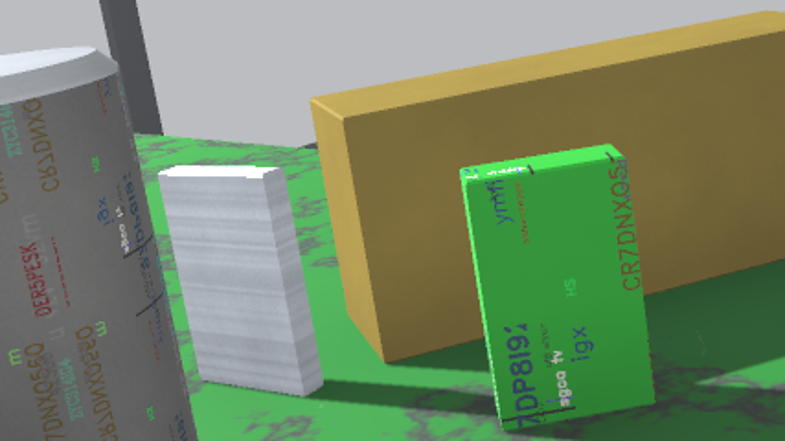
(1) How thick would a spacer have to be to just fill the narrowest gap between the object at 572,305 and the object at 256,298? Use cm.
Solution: 6.3 centimeters.
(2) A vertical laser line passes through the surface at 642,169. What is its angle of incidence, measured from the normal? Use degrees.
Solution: 90°.
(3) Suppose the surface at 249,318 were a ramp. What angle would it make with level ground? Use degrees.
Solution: 90°.
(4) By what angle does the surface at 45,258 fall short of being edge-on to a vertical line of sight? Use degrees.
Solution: 0°.
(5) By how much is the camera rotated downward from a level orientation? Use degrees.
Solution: 15°.
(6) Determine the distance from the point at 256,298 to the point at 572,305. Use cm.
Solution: 10.6 centimeters.
